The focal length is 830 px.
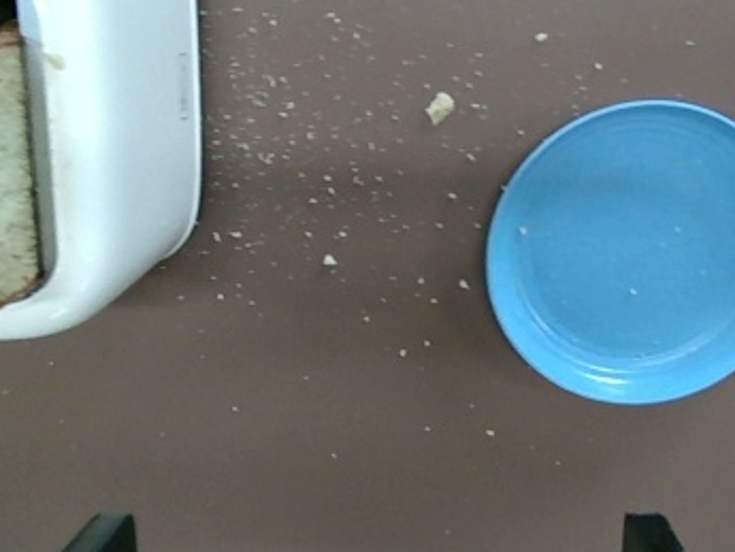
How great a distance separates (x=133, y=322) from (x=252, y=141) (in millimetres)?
148

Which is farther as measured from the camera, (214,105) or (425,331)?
(425,331)

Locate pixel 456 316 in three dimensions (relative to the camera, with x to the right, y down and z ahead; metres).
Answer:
(0.060, 0.026, 0.547)

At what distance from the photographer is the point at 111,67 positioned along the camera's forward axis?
36.9cm

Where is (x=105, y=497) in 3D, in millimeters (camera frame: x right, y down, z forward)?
(-183, 155, 606)

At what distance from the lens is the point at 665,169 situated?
49.8cm

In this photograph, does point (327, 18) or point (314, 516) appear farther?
point (314, 516)

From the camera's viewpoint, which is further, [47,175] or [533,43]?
[533,43]

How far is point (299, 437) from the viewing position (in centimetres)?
58.2

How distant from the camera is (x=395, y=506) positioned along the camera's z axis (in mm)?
594

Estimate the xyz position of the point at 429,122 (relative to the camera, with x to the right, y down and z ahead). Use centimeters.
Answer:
(3.9, -9.6, 50.9)

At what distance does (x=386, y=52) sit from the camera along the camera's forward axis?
0.498 m

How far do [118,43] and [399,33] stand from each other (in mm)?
184

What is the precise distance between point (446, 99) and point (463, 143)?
3.0 cm

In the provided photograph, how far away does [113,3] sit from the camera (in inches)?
14.40

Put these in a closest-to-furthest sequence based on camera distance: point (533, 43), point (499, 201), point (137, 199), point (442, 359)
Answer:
point (137, 199)
point (533, 43)
point (499, 201)
point (442, 359)

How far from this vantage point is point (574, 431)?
0.568m

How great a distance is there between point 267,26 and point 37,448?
33.2cm

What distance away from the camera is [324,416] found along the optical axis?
576mm

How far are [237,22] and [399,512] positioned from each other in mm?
350

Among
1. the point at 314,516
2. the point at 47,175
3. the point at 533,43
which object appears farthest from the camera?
the point at 314,516

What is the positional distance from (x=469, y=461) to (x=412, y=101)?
252 millimetres

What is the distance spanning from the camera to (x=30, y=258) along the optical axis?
37.7 centimetres
